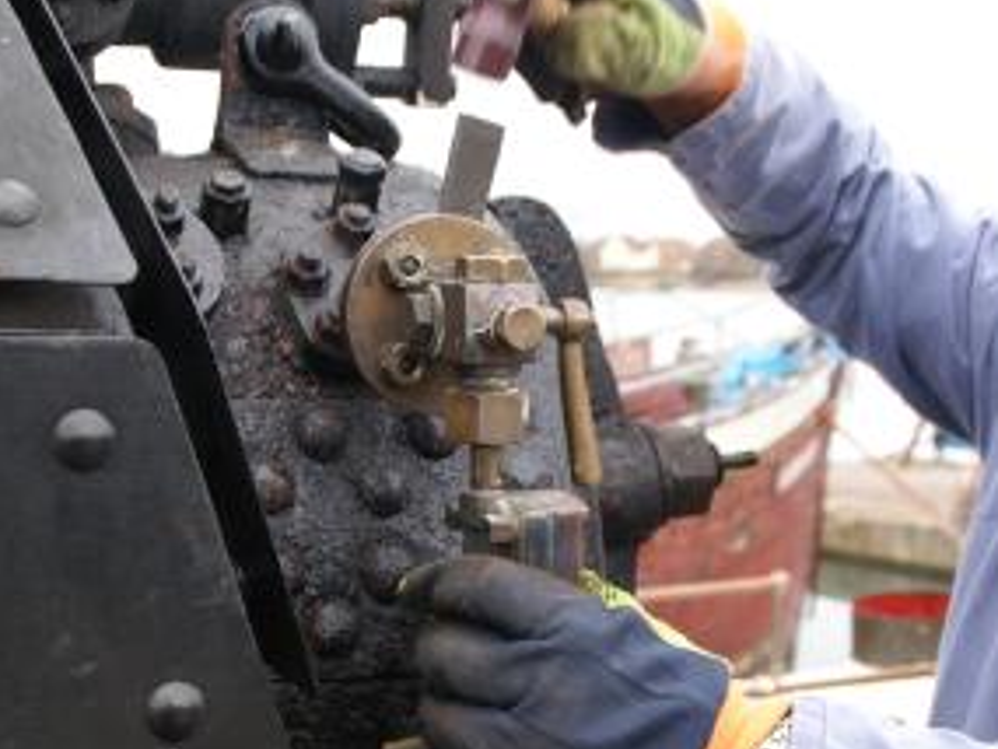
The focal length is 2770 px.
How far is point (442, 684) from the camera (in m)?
1.24
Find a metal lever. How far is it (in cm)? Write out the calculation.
Position in the image: (576, 390)
Endpoints: (569, 299), (586, 488)
Size in pixels = √((586 − 569)² + (488 − 299)²) = 190 px
Real size ≈ 8.7 cm
Depth = focal length × real size / size in pixels = 2770 × 8.7 / 190 = 126.8 cm
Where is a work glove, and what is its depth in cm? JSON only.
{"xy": [572, 719], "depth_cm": 123.2}
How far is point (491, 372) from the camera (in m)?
1.22
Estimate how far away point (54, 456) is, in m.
1.05
